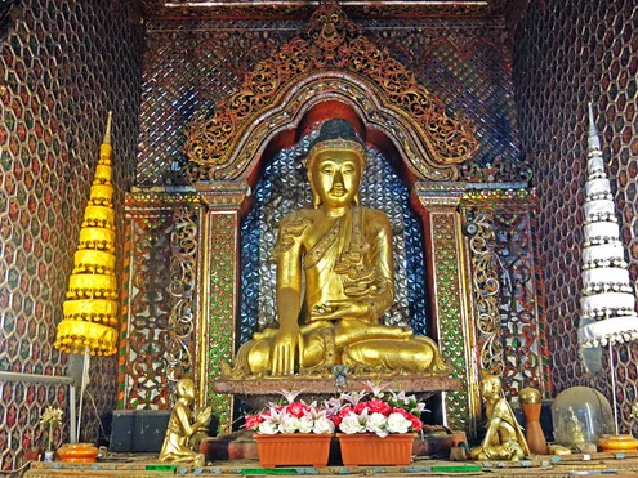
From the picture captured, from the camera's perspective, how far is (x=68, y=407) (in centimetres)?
457

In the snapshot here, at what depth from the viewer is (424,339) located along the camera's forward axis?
496cm

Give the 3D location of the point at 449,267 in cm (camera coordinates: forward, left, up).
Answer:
(542, -104, -23)

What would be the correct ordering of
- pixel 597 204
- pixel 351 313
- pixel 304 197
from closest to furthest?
pixel 597 204 < pixel 351 313 < pixel 304 197

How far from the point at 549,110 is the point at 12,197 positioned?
404 centimetres

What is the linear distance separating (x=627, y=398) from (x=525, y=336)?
134 cm

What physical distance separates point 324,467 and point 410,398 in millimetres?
703

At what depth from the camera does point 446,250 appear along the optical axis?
5.46m

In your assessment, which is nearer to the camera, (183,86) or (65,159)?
(65,159)

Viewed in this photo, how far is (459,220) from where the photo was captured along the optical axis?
5.58 metres

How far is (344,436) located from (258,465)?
530 mm

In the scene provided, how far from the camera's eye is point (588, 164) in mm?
4530

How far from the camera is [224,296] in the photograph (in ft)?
17.5

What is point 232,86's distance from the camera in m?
6.43

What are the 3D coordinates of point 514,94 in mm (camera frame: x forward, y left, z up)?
(6365, -1836, 1352)

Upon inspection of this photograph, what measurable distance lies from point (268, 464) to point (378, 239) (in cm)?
246

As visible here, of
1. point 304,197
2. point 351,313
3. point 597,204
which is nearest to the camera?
point 597,204

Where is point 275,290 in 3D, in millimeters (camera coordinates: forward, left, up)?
(5893, 379, -446)

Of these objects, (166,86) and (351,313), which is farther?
(166,86)

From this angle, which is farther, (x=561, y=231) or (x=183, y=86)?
(x=183, y=86)

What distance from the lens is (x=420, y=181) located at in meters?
5.59

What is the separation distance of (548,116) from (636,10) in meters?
1.46

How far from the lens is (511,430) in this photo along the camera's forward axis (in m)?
3.90
